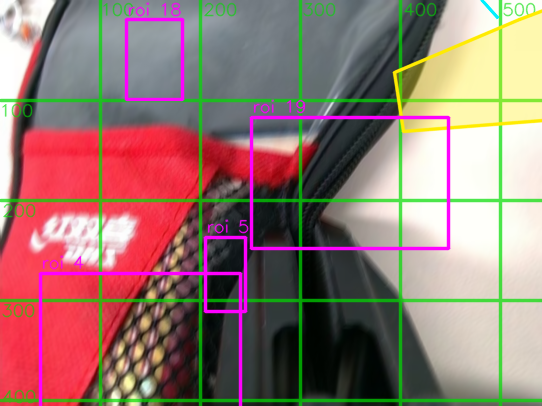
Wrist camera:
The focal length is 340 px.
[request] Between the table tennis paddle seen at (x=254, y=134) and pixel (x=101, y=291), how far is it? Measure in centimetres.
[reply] 6.5
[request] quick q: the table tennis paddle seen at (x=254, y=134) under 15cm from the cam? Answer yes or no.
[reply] yes
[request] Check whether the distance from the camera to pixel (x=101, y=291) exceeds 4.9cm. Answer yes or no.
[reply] yes
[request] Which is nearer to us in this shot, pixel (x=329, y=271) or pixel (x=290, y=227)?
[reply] pixel (x=329, y=271)
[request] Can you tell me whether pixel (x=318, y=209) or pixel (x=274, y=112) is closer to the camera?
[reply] pixel (x=318, y=209)
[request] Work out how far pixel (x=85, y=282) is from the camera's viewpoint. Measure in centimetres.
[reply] 9.4
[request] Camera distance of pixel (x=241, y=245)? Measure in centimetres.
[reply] 9.1
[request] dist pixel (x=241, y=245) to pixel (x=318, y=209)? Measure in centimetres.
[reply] 2.3
